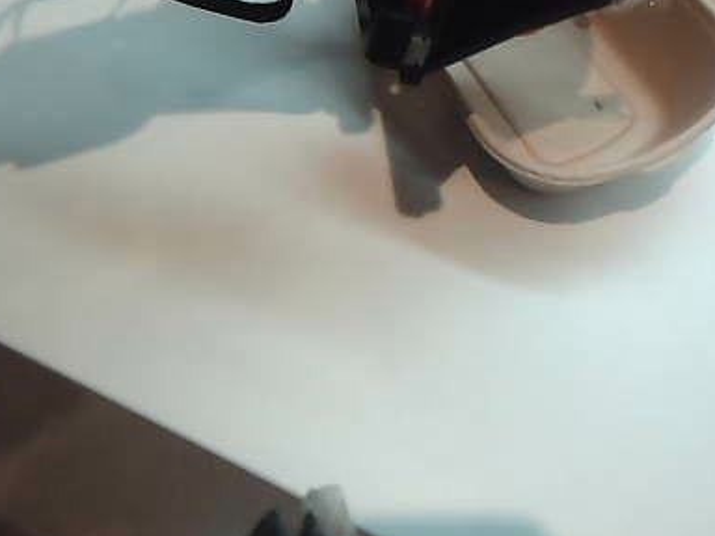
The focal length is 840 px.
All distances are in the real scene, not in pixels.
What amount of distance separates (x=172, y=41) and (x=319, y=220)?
0.411ft

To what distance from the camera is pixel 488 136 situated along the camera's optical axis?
12.66 inches

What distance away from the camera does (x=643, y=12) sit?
14.20 inches

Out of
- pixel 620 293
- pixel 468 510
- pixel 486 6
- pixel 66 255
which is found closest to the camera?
pixel 486 6

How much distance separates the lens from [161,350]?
35.2 cm

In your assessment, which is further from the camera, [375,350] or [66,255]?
[66,255]

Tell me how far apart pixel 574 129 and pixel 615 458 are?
140 millimetres

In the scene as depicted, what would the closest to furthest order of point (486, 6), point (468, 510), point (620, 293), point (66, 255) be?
1. point (486, 6)
2. point (468, 510)
3. point (620, 293)
4. point (66, 255)

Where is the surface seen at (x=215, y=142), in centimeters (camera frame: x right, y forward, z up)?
(-6.5, 38.7, 5.8)

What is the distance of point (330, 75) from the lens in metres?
0.395

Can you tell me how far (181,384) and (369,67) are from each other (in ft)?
0.549

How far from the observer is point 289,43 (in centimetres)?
40.4

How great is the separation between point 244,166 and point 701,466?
0.222m

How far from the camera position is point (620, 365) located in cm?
33.2

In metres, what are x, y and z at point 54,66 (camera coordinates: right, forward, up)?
(-0.148, 0.412, 0.099)

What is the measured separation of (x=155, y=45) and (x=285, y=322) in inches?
6.32

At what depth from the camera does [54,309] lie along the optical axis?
1.191 ft

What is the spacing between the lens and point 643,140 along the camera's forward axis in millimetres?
362

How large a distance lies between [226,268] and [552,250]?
0.452 ft

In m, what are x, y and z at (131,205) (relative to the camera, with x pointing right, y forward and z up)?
(-0.101, 0.379, 0.028)

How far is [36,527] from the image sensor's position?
1.087 meters

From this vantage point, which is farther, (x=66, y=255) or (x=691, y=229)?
(x=66, y=255)

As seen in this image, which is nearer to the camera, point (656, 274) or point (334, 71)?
point (656, 274)
